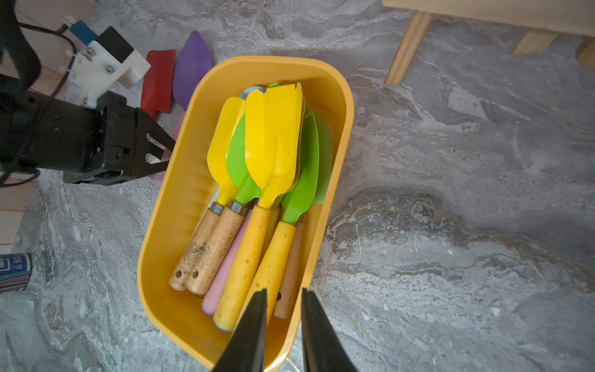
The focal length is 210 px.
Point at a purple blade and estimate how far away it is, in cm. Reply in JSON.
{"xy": [195, 64], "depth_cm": 30.0}
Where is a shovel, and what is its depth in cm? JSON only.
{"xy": [273, 109], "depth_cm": 18.4}
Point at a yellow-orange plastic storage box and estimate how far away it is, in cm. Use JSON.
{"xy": [172, 307], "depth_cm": 19.8}
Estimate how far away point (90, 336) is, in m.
0.296
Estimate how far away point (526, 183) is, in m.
0.167
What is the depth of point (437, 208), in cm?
18.4
